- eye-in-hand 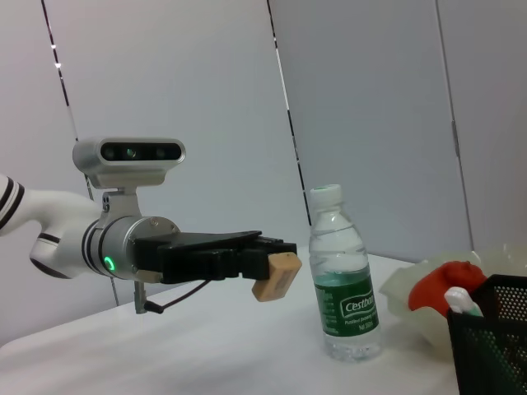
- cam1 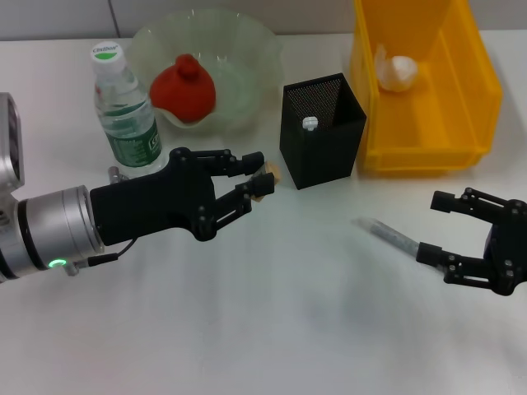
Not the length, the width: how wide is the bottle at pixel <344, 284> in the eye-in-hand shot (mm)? The bottle at pixel <344, 284> in the eye-in-hand shot: about 59 mm.
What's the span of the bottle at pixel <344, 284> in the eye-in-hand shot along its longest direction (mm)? My estimate is 180 mm.
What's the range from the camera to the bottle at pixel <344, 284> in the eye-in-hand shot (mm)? 495 mm, roughly.
